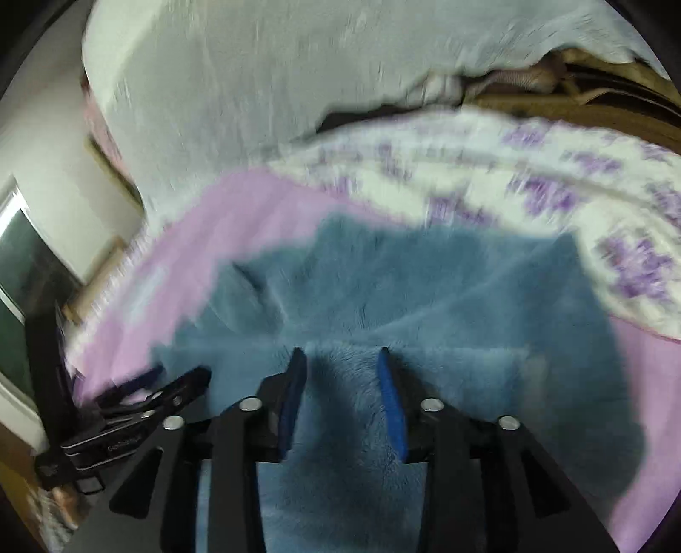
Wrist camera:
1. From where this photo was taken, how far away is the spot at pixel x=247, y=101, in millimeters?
about 461 millimeters
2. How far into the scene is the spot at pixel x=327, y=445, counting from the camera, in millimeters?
about 108 millimeters
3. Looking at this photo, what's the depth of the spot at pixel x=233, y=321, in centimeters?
about 20.9 centimeters
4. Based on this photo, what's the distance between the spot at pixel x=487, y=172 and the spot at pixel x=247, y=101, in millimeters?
about 548 millimeters
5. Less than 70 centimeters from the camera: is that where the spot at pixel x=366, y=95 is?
yes
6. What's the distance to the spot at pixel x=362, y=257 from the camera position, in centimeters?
about 18.5 centimeters
